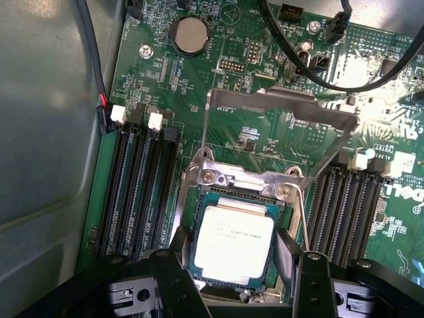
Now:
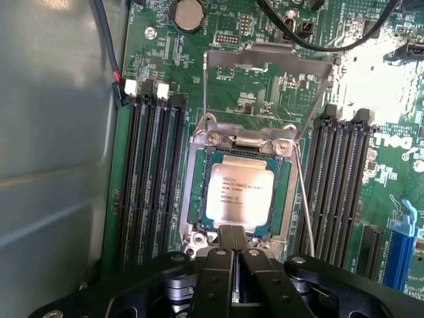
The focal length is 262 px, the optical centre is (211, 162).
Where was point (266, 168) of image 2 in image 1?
[266, 214]
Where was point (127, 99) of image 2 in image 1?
[113, 126]
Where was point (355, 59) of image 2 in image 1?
[370, 100]
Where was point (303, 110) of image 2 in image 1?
[310, 151]
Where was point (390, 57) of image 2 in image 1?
[407, 101]
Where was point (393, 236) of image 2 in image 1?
hidden
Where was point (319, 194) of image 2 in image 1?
[322, 244]
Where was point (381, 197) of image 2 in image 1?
[388, 251]
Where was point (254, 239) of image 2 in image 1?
[246, 291]
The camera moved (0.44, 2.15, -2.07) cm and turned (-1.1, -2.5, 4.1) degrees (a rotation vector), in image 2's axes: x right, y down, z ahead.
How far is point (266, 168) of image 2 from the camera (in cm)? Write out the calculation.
In image 1: (266, 214)
Lens distortion: small
With the camera's turn undone = (266, 214) rotated by (1.1, 2.5, -4.1) degrees = (281, 205)
Disparity in y = 205 − 168 = 37 px
Pixels from centre = 205 − 162 = 43 px
Depth = (focal length × move down − pixels from centre × move ahead) ÷ disparity = (262 × 2.15 − 43 × (-2.07)) ÷ 37 = (563.3 − (-89.01)) ÷ 37 = 652.31 ÷ 37 = 17.6 cm
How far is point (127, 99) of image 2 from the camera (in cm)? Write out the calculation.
In image 1: (113, 126)
Lens distortion: small
With the camera's turn undone = (113, 126) rotated by (1.1, 2.5, -4.1) degrees = (123, 128)
Disparity in y = 128 − 99 = 29 px
Pixels from centre = 128 − 162 = -34 px
Depth = (focal length × move down − pixels from centre × move ahead) ÷ disparity = (262 × 2.15 − (-34) × (-2.07)) ÷ 29 = (563.3 − 70.38) ÷ 29 = 492.92 ÷ 29 = 17.0 cm
